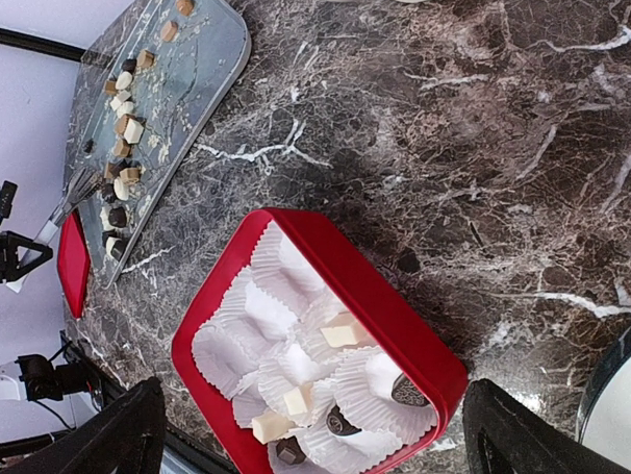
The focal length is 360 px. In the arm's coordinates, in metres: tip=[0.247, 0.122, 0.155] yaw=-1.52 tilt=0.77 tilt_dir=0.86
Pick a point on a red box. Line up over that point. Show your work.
Red box: at (375, 297)
Spot straight below the gripper: (445, 315)
Gap right in the image: about -0.035 m
Gap up in the image: about 0.015 m
Image right, in the arm's axes = (cos(yaw), sin(yaw)) = (cos(-1.52), sin(-1.52)) = (0.051, -0.999)
Image up, in the arm's axes = (-sin(yaw), cos(yaw)) = (0.999, 0.051)
Move = gap right * image right + gap up * image up = -0.035 * (0.051, -0.999) + 0.015 * (0.999, 0.051) = (0.013, 0.036) m
New position = tip + move = (0.247, 0.122) + (0.013, 0.036) = (0.260, 0.158) m
Distance to move = sqrt(0.013^2 + 0.036^2) = 0.038 m
Lined up to begin with (within 0.02 m)? 0.038 >= 0.02, so no
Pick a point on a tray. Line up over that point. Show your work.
Tray: at (198, 68)
Spot straight below the gripper: (445, 315)
Gap right in the image: about -0.259 m
Gap up in the image: about 0.246 m
Image right, in the arm's axes = (cos(yaw), sin(yaw)) = (cos(-1.52), sin(-1.52)) = (0.051, -0.999)
Image up, in the arm's axes = (-sin(yaw), cos(yaw)) = (0.999, 0.051)
Move = gap right * image right + gap up * image up = -0.259 * (0.051, -0.999) + 0.246 * (0.999, 0.051) = (0.233, 0.271) m
New position = tip + move = (0.247, 0.122) + (0.233, 0.271) = (0.480, 0.393) m
Distance to move = sqrt(0.233^2 + 0.271^2) = 0.357 m
Lined up to begin with (within 0.02 m)? 0.357 >= 0.02, so no
